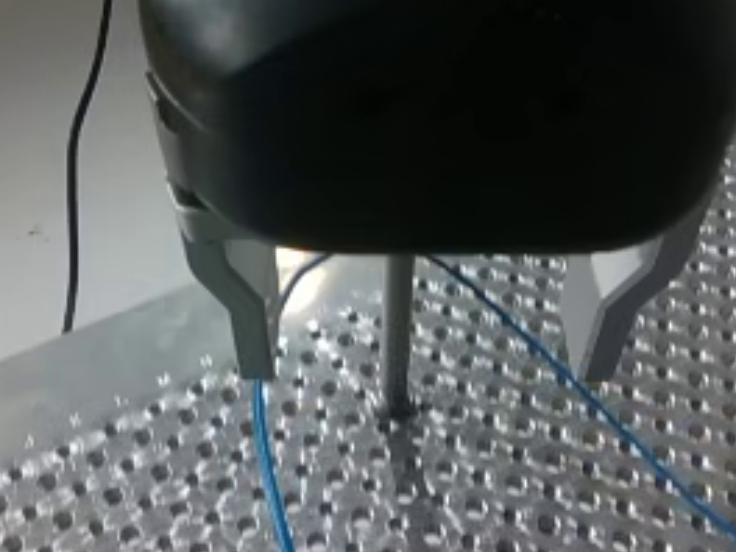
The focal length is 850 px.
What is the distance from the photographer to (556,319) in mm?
397

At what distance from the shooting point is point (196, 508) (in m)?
0.332

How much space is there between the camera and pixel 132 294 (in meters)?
1.299

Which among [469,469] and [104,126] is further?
[104,126]

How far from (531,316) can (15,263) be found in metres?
1.156

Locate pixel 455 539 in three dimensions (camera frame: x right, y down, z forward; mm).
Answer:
(34, 101, 321)

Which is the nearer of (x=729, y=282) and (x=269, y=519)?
(x=269, y=519)

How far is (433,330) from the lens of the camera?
39.4 centimetres

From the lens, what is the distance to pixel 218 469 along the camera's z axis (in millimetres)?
344

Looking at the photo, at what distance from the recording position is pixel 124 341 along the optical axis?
391 mm

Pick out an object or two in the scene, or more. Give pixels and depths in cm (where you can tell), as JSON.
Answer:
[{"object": "blue cable", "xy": [269, 486]}, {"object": "post", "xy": [397, 333], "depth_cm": 32.8}]

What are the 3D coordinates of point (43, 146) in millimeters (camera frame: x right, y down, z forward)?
(-592, -236, 1558)

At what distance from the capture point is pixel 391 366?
0.342m

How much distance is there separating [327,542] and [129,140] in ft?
4.515

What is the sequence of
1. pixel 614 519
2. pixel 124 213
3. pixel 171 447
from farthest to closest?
pixel 124 213 → pixel 171 447 → pixel 614 519

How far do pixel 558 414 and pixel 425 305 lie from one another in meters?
0.083

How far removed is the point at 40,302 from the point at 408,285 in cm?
112.2

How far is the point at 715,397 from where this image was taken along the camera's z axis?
14.43 inches
